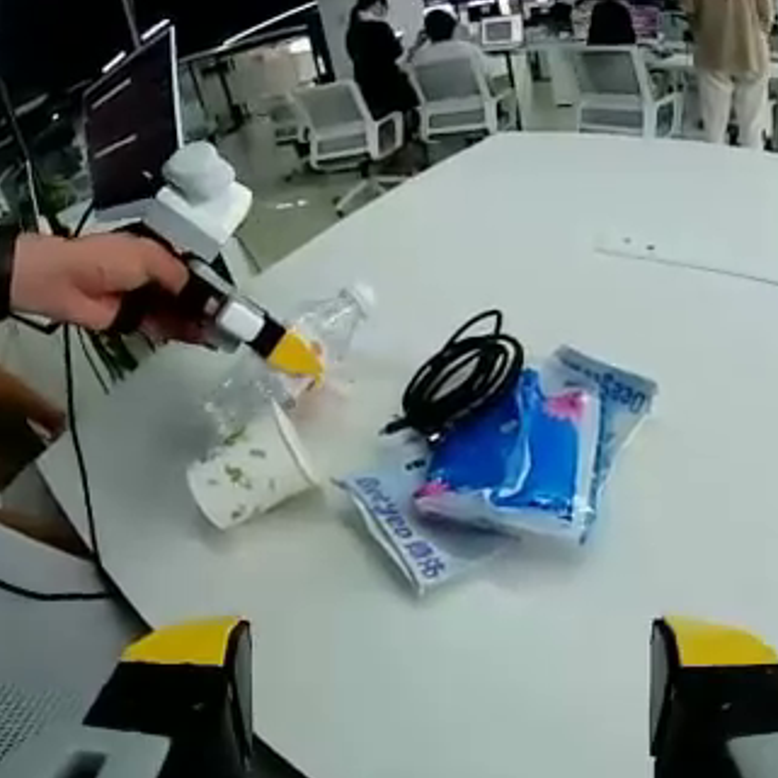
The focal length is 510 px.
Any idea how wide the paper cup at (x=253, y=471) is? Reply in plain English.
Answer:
The paper cup at (x=253, y=471) is approximately 2.1 in in width.
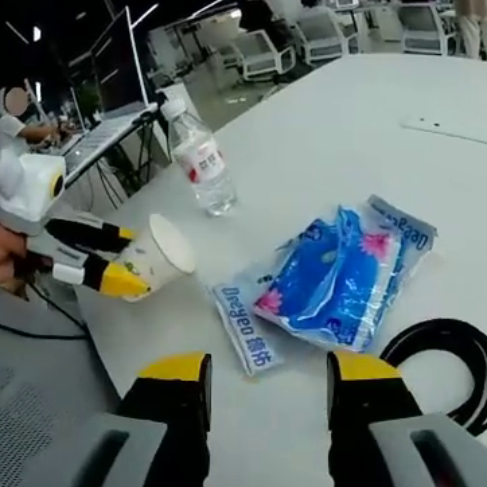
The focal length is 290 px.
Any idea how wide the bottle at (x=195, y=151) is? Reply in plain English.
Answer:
The bottle at (x=195, y=151) is approximately 2.1 in in width.
